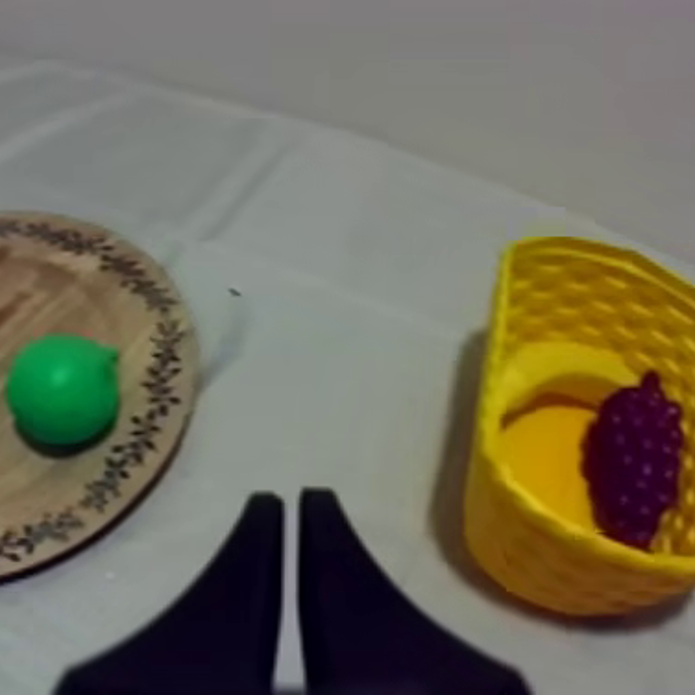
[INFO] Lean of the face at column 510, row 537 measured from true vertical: 11 degrees
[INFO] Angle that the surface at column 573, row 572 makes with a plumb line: 8 degrees
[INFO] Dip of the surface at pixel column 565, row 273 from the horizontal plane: 85 degrees
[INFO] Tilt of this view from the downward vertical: 42 degrees
